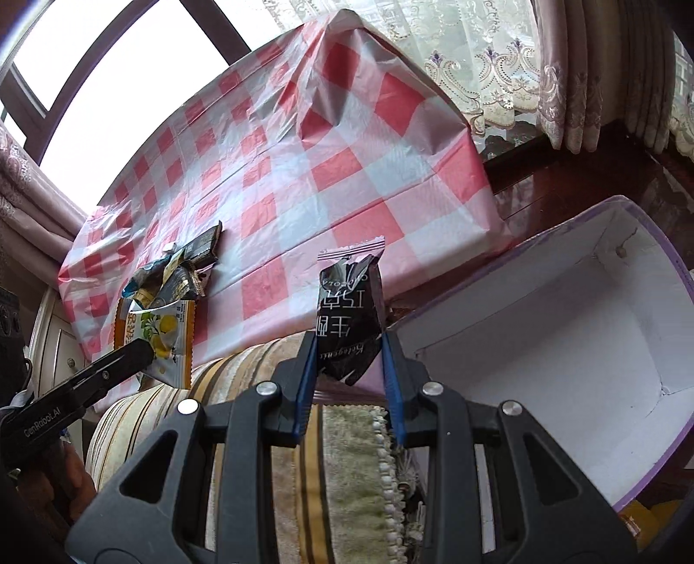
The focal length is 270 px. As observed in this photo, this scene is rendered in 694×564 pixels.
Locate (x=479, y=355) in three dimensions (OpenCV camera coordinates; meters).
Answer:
(0.138, 0.093, 0.254)

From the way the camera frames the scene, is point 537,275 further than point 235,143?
No

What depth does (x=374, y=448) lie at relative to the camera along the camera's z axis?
0.12 m

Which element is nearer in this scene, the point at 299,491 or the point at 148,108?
the point at 299,491

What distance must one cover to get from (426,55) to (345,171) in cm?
74.4

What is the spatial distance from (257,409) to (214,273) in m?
0.28

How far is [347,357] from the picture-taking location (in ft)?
0.36

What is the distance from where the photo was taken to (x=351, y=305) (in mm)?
117

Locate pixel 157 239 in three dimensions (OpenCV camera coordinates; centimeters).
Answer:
(-41.3, -6.4, 45.9)

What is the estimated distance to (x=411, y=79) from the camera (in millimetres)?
220

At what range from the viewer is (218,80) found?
460mm

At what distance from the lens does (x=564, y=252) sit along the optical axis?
21.6 cm

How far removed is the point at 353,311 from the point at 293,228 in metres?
0.18

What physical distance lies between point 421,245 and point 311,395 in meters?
0.15

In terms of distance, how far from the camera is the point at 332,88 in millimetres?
295

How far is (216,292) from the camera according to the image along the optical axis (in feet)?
0.92

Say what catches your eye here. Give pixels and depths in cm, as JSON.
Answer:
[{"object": "dark chocolate packet", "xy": [349, 313], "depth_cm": 11.6}]

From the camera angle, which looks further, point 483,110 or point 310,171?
point 483,110
